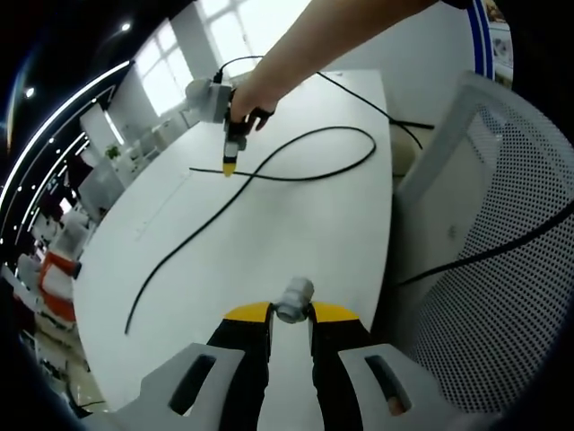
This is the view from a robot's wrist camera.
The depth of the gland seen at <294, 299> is 0.114 metres.
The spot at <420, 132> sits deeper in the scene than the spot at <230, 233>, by 1.332 metres.
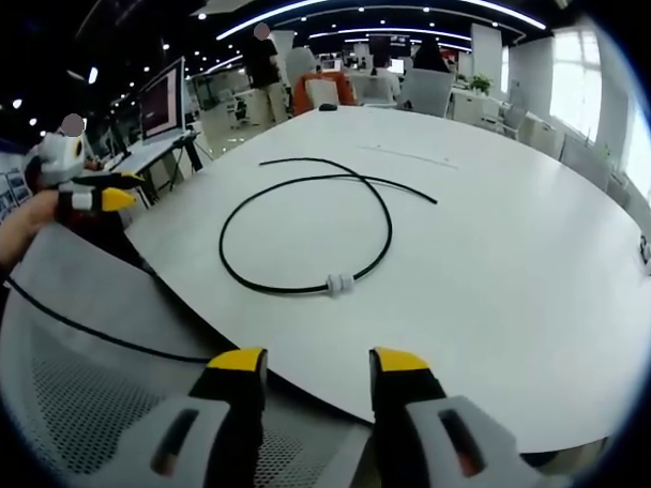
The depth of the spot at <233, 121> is 3.786 metres.
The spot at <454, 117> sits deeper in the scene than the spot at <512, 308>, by 1.951 metres.
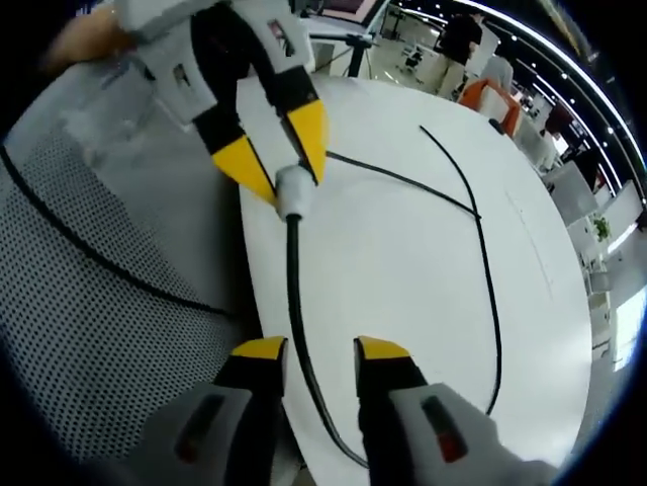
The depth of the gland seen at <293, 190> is 0.108 metres.
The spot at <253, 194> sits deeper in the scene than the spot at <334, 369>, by 0.068 metres.
